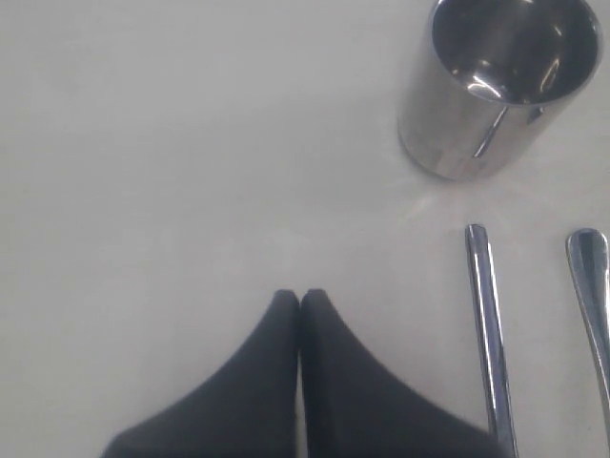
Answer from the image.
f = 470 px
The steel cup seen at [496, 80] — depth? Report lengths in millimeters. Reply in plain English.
The z-distance from the camera to the steel cup seen at [496, 80] is 263 mm.
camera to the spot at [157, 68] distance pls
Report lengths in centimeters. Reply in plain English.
The distance from the camera to the spot at [157, 68] is 30 cm.
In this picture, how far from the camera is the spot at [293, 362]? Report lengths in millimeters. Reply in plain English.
The spot at [293, 362] is at a depth of 85 mm.
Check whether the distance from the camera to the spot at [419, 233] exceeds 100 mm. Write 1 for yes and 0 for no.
1
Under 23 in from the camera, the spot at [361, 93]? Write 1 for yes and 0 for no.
1
